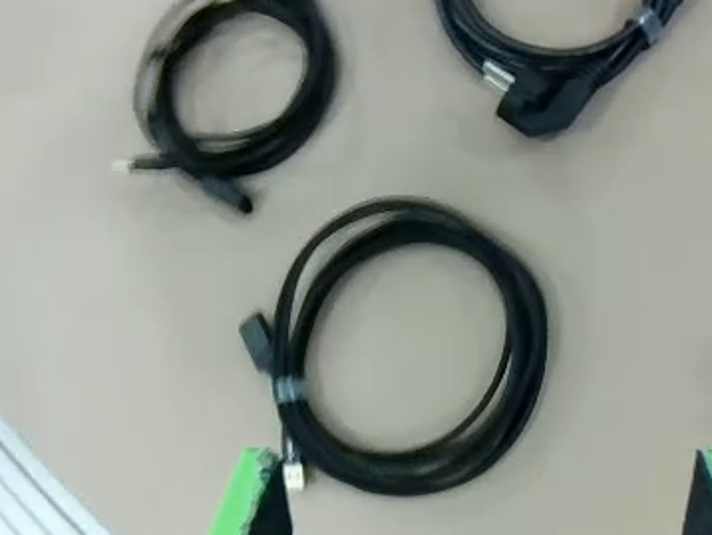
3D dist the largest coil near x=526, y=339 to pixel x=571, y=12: 20.0cm.
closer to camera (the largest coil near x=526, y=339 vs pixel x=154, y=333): The largest coil near x=526, y=339.
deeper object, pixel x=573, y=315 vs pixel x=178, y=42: Pixel x=178, y=42.
